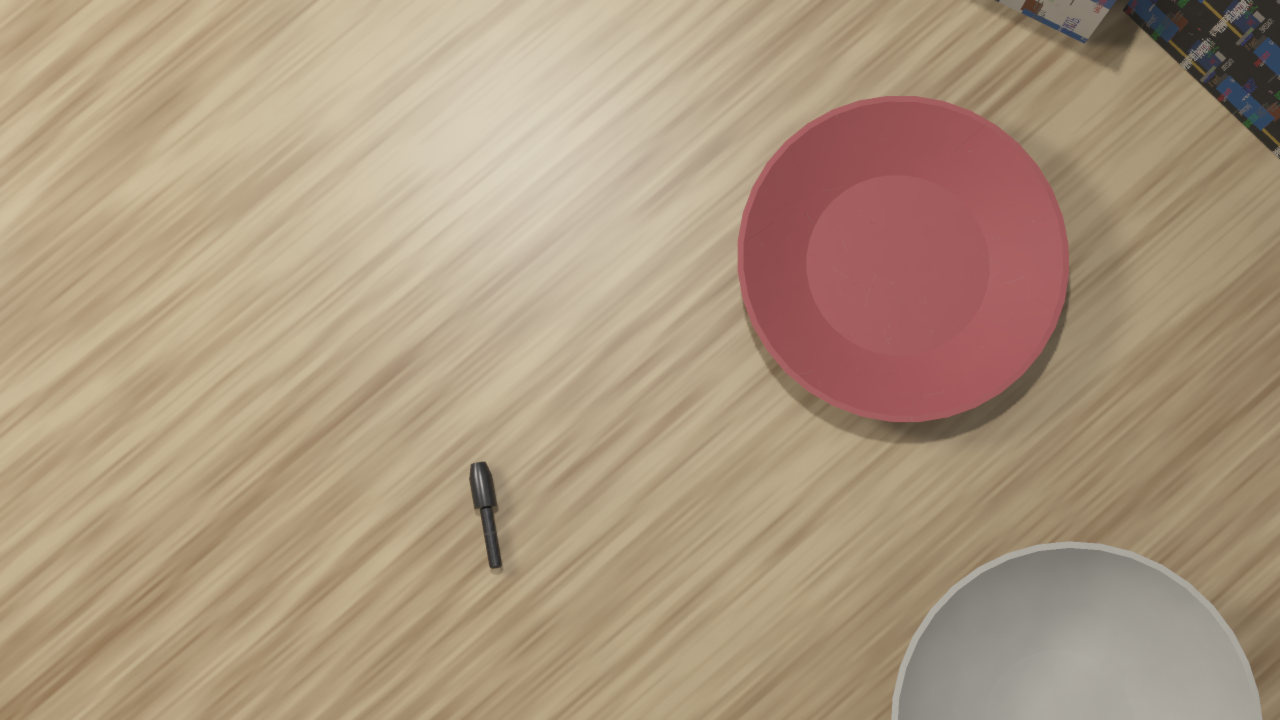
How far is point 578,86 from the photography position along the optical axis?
1.06 metres

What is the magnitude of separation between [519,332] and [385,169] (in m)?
0.11

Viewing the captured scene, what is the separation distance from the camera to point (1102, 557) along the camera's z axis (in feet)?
3.23

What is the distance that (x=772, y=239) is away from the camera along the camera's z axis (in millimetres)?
1031

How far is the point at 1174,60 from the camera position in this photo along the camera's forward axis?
3.474 ft

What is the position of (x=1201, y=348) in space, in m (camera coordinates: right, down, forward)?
(0.277, -0.006, 1.038)

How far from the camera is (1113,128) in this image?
3.458 feet

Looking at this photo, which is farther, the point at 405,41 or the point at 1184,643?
the point at 405,41

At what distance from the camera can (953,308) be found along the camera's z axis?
103.7 cm

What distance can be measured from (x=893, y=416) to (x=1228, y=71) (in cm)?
23.4

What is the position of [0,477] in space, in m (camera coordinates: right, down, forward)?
(-0.312, 0.057, 1.028)

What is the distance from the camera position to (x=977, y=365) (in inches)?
40.26

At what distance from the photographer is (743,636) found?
101.8 centimetres

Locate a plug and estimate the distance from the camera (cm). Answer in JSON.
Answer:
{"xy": [485, 506], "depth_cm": 101.7}

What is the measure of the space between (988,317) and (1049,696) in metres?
0.19

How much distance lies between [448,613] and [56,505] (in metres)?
0.20
